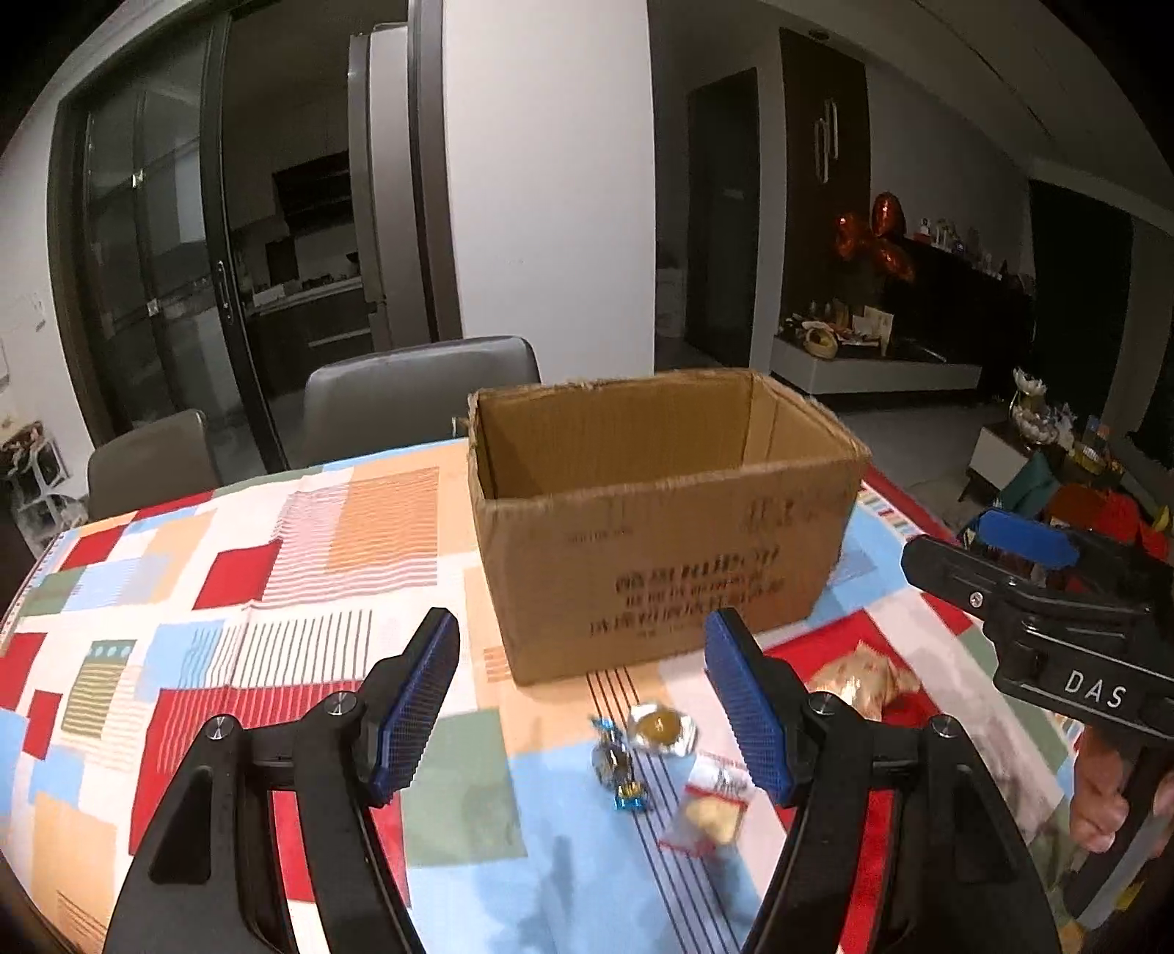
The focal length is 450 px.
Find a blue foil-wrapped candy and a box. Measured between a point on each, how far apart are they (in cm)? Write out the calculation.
Blue foil-wrapped candy: at (609, 756), depth: about 22.7 cm
Box: at (633, 508), depth: about 21.1 cm
Difference in the image plane: about 14.2 cm
Depth difference = 22.7 - 21.1 = 1.6 cm
Distance = sqrt(difference in the image plane^2 + depth difference^2) = sqrt(14.2^2 + 1.6^2) = 14.3 cm
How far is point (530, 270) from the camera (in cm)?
115.3
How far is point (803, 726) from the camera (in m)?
0.073
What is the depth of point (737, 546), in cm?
24.2
